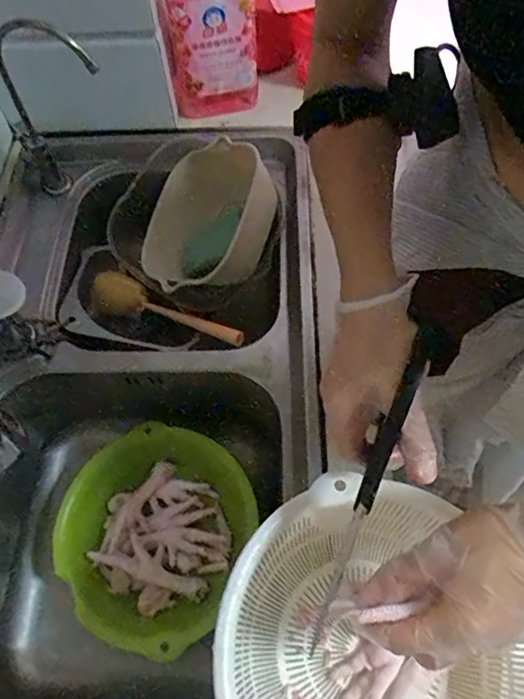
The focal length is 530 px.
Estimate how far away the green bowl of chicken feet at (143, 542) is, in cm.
65.2
